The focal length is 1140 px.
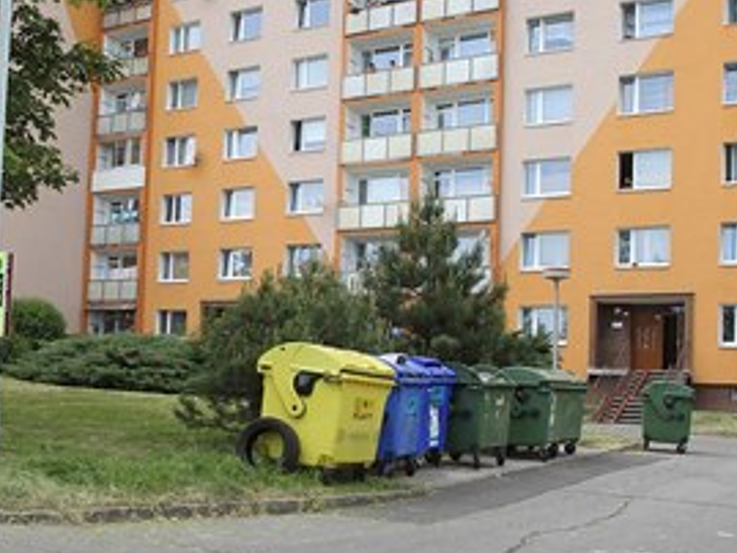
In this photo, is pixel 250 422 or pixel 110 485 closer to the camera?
pixel 110 485

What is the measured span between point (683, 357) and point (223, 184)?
1908 cm

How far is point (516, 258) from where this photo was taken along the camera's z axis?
123ft

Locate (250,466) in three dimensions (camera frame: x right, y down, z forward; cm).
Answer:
(-118, 190, 1125)

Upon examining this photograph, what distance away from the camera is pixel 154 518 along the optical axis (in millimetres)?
8853

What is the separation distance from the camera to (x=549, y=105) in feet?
124

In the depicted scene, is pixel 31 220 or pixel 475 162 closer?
pixel 475 162

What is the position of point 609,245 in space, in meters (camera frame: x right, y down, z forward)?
(7.39, -0.97, 35.99)

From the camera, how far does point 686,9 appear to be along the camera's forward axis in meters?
35.7

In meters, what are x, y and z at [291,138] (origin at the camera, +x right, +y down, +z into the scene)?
(-2.93, -5.22, 42.86)

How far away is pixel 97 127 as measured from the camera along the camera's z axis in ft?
159

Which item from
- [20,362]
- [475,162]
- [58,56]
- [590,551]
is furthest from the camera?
[475,162]

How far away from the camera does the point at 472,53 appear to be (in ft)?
131

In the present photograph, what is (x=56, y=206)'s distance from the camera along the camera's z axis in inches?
1882

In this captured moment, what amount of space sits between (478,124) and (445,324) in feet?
60.3

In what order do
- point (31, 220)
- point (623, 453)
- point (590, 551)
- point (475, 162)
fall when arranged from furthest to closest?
point (31, 220) → point (475, 162) → point (623, 453) → point (590, 551)

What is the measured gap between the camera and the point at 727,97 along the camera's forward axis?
114ft

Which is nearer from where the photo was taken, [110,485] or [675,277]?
[110,485]

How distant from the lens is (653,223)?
3535cm

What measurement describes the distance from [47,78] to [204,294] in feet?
96.3

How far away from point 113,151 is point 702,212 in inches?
1006

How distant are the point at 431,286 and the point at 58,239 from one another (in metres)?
29.4

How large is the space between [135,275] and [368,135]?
39.4ft
